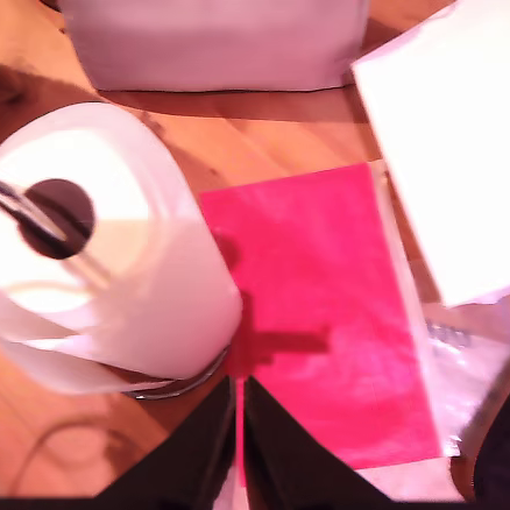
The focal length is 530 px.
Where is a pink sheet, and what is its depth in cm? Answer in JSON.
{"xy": [324, 338], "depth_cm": 44.2}
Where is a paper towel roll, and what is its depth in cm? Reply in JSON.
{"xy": [141, 238], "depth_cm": 23.0}
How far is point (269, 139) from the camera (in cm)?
50.1
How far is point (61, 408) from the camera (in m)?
0.46
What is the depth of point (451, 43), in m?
0.41
